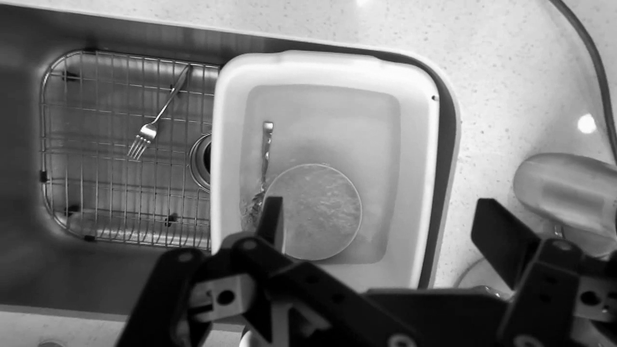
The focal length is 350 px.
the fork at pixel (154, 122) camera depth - 66.7 centimetres
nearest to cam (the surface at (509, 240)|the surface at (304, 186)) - the surface at (509, 240)
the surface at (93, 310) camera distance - 51.0 centimetres
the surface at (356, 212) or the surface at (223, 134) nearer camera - the surface at (223, 134)
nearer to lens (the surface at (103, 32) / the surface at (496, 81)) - the surface at (496, 81)
